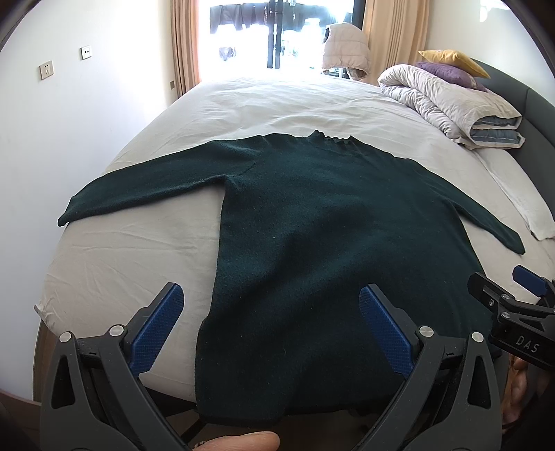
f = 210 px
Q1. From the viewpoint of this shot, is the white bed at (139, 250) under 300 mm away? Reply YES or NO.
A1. YES

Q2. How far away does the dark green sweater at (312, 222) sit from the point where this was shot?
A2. 258 mm

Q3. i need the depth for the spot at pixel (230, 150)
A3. 360 mm

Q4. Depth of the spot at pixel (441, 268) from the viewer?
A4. 220 mm

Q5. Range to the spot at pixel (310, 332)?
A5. 172 mm

